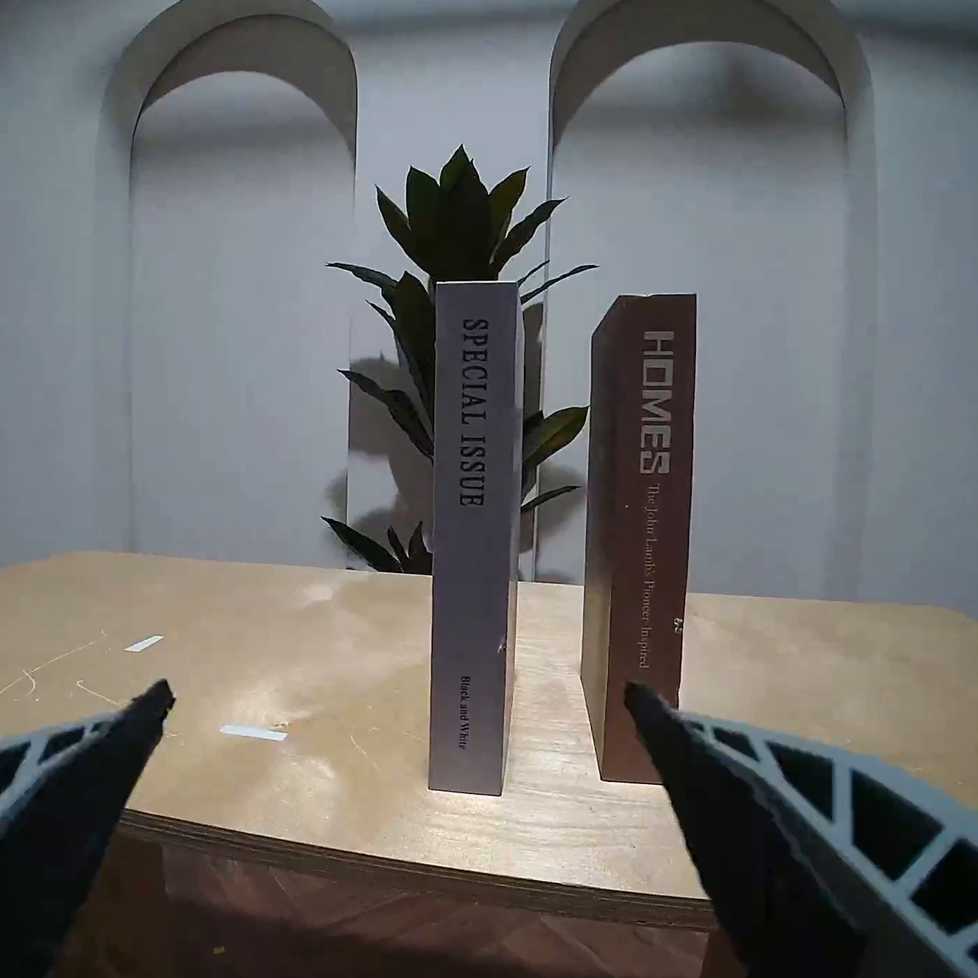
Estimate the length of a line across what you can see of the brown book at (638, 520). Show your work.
Actual size ≈ 26.9 cm
Endpoints: (630, 781), (646, 295)
Size in pixels = √((646 - 630)² + (781 - 295)²) = 486 px
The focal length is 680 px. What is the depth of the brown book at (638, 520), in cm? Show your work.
Distance from the camera = focal length · actual size / size in pixels = 680 · 26.9 / 486 = 37.6 cm
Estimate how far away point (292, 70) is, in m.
1.90
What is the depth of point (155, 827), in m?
0.34
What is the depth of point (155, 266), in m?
2.06
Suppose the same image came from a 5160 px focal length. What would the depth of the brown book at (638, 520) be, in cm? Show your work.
Distance from the camera = focal length · actual size / size in pixels = 5160 · 26.9 / 486 = 285.6 cm
